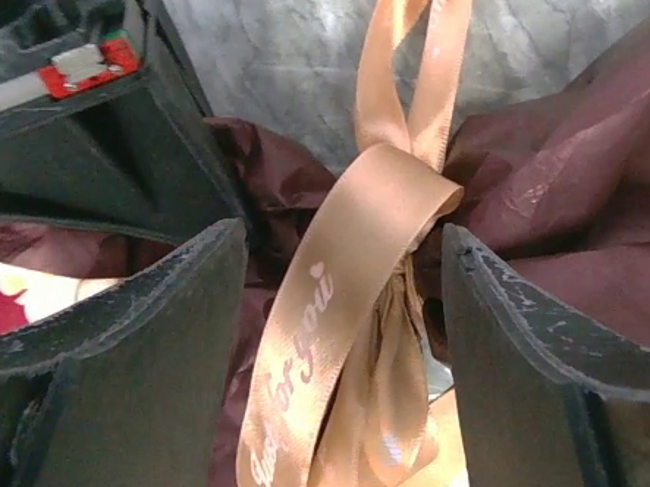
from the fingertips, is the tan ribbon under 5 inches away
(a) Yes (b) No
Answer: (a) Yes
